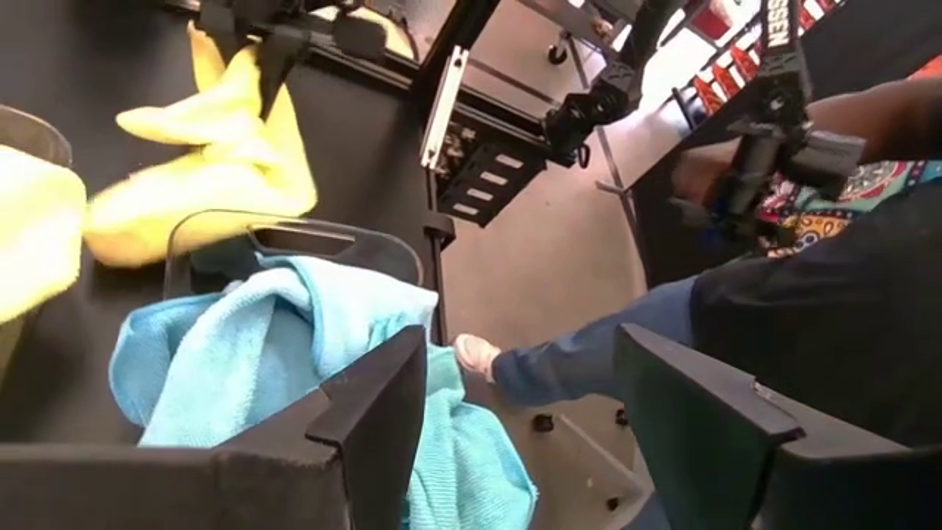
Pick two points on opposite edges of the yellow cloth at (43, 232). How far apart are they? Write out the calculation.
Physical size ≈ 7.2 cm
Edge pixels: (43, 161), (43, 301)
Size in pixels = 301 - 161 = 140 px
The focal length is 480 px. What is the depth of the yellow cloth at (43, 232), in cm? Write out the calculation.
Distance from the camera = focal length * physical size / size in pixels = 480 * 7.2 / 140 = 24.7 cm
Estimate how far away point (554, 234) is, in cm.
213.4
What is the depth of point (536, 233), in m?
2.068
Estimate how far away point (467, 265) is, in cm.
175.3
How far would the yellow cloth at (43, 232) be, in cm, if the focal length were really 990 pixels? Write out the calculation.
Distance from the camera = focal length * physical size / size in pixels = 990 * 7.2 / 140 = 50.9 cm
